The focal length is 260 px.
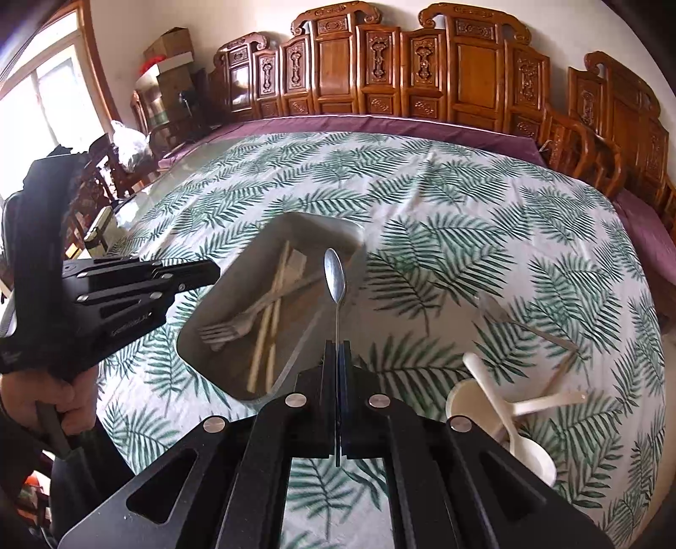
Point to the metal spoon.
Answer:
(335, 277)

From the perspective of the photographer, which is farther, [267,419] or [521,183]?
[521,183]

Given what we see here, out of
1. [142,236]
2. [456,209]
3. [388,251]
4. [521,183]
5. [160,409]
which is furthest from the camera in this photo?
[142,236]

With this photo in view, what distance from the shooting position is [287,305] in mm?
284

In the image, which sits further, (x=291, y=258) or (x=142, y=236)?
(x=142, y=236)

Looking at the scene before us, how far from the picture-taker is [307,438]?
0.067 metres

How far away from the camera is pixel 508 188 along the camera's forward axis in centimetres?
37.9

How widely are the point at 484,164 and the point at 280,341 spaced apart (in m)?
0.515

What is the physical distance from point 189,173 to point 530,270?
837 millimetres

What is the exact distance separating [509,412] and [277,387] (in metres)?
0.192

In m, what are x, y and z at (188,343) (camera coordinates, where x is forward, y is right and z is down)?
(0.221, -0.145, 0.058)

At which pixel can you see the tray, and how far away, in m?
[200,321], 0.236 m

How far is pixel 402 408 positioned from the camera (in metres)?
0.076

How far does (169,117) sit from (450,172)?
1.892 metres

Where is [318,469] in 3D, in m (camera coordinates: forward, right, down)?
(0.175, -0.015, 0.152)

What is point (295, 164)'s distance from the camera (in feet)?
1.694

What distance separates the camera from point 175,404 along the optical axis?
22.0 centimetres

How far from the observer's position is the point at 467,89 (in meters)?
0.793

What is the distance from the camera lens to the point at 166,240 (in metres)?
0.411
